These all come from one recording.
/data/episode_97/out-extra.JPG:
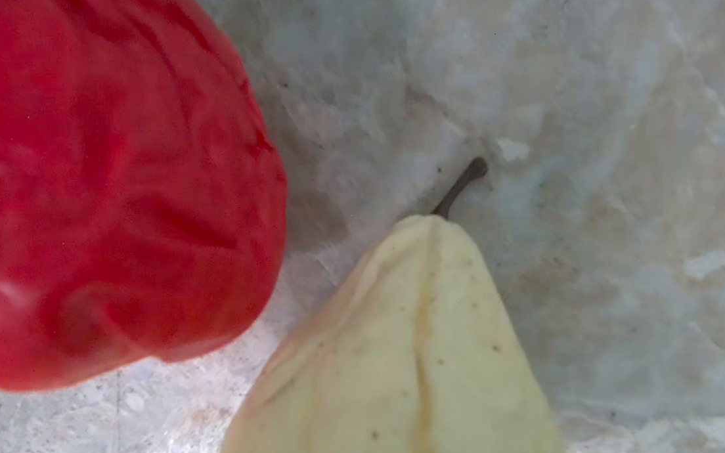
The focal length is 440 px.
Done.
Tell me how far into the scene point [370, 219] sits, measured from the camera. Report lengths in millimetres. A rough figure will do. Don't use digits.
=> One hundred sixteen millimetres
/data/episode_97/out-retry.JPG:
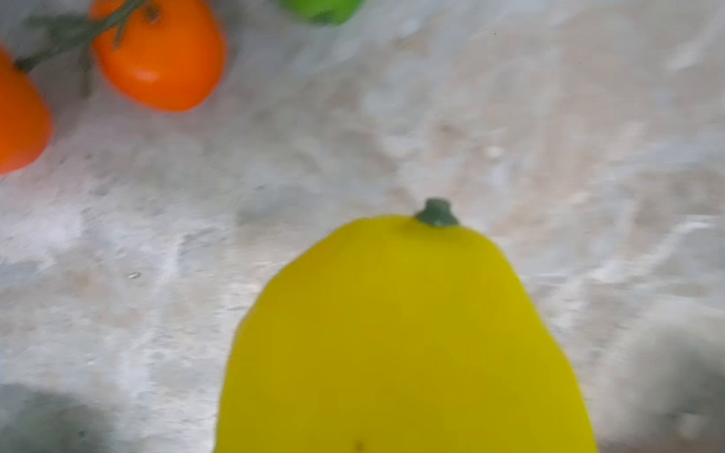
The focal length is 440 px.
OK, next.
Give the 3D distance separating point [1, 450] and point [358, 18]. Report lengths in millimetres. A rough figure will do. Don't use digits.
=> Two hundred eight millimetres
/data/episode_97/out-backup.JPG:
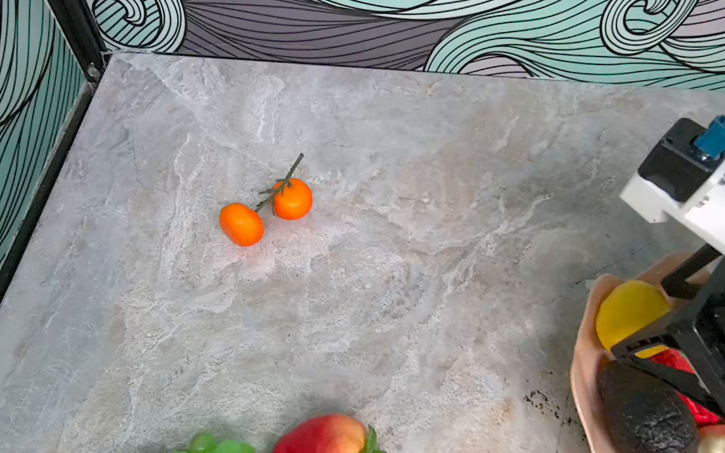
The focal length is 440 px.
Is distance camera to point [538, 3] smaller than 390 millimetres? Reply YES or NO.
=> NO
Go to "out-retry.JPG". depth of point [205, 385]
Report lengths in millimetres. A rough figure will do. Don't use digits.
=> One hundred seventy-five millimetres
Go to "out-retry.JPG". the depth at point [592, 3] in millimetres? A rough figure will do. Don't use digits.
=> Two hundred thirty-two millimetres
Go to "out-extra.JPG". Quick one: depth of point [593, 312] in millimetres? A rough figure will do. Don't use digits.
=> One hundred nine millimetres
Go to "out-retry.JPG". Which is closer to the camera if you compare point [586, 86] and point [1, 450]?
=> Point [1, 450]
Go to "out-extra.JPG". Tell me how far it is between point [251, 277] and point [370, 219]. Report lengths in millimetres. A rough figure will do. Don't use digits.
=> Forty-six millimetres
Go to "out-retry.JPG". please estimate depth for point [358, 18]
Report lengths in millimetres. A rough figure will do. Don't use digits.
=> One hundred ninety-nine millimetres
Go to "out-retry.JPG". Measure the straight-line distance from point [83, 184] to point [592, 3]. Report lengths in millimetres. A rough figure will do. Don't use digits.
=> Two hundred forty-seven millimetres
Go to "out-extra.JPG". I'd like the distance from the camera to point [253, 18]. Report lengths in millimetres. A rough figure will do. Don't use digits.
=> One hundred twenty millimetres
